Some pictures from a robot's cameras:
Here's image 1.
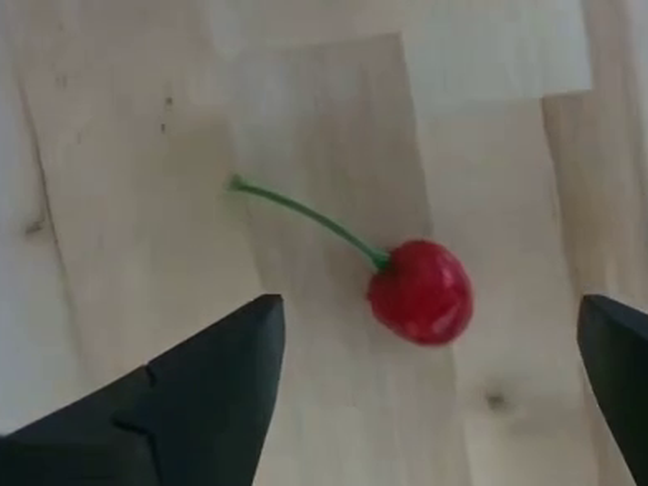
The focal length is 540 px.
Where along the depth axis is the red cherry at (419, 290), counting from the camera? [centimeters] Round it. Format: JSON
{"value_cm": 12}
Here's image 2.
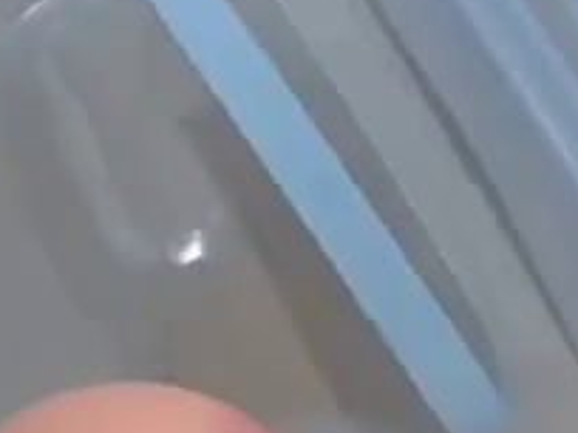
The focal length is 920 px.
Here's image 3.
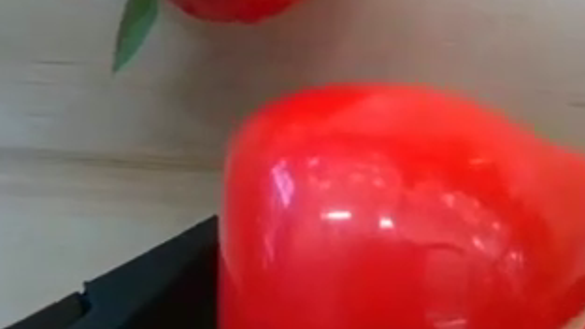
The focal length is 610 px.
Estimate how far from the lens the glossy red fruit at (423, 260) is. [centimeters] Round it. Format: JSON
{"value_cm": 7}
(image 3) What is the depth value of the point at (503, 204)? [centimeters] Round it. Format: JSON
{"value_cm": 7}
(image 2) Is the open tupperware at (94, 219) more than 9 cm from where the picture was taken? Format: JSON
{"value": true}
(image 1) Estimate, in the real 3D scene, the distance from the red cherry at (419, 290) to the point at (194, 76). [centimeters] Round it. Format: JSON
{"value_cm": 7}
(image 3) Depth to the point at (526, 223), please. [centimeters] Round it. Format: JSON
{"value_cm": 7}
